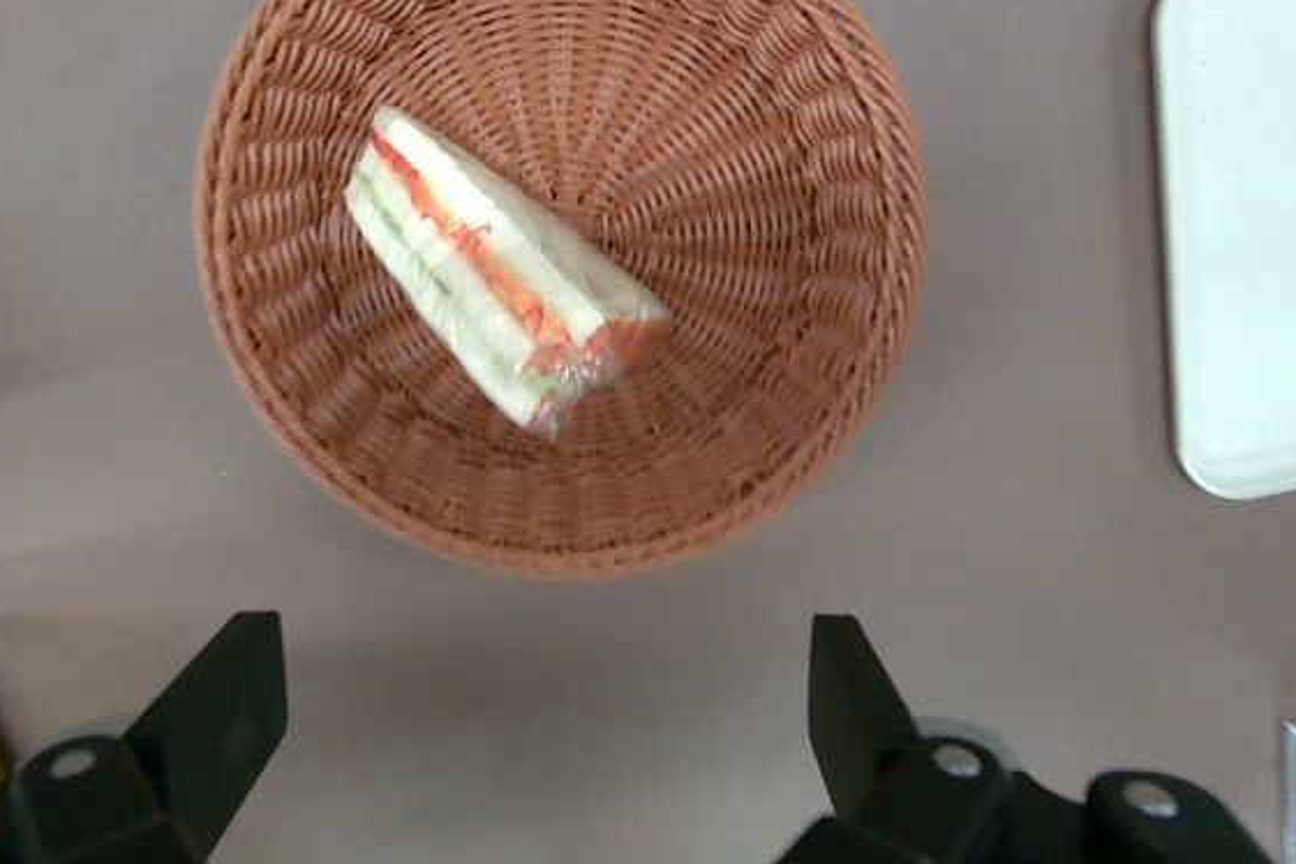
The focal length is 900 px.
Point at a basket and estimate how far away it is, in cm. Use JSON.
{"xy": [622, 38], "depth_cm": 37.3}
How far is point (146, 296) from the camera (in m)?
0.418
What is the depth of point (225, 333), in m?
0.367
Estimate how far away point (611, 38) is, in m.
0.374
